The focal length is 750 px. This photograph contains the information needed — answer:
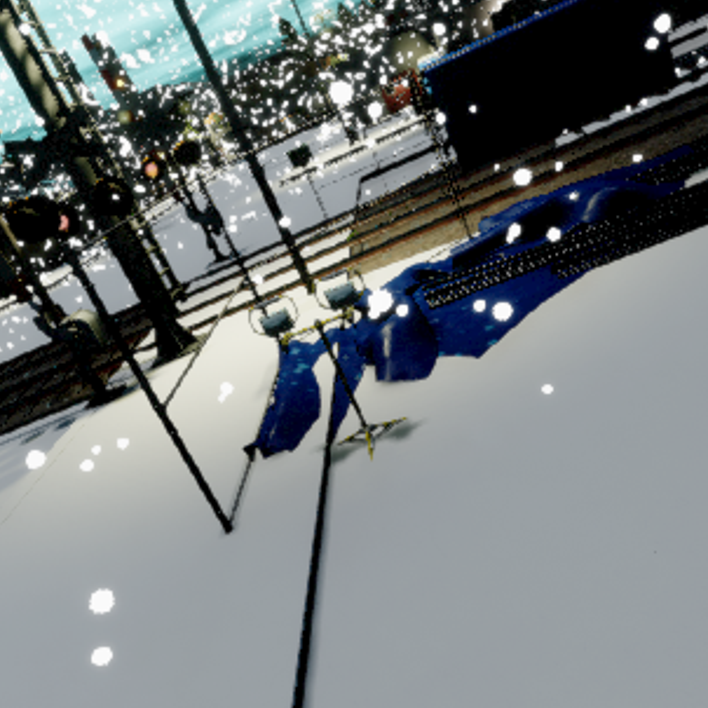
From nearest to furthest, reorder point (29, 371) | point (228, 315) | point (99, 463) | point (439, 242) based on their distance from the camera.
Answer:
point (99, 463)
point (439, 242)
point (228, 315)
point (29, 371)

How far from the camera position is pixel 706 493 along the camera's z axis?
524cm

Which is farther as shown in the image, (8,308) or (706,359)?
(8,308)

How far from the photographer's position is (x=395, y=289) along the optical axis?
511 inches

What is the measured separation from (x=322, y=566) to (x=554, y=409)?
270 centimetres

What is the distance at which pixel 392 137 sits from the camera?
140 ft

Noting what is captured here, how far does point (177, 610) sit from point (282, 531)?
1.17 meters

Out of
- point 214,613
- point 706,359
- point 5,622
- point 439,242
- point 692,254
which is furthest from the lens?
point 439,242

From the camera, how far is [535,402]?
7.52m

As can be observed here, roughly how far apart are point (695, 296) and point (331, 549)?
4864mm

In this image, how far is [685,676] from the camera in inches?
156

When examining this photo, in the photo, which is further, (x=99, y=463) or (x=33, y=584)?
(x=99, y=463)

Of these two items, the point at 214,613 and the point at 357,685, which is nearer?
the point at 357,685

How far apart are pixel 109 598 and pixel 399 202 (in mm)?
15933

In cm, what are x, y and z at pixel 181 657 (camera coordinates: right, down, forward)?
(-135, 240, 574)

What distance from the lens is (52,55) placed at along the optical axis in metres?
14.0

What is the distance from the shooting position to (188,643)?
588 centimetres

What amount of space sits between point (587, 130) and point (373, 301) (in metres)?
15.9

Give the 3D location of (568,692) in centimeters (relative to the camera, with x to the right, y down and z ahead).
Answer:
(122, 194, 415)

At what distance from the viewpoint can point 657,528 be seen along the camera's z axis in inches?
201

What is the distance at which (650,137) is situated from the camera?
15150 mm

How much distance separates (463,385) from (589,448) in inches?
94.6

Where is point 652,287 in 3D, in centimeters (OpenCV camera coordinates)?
(354, -76, 894)
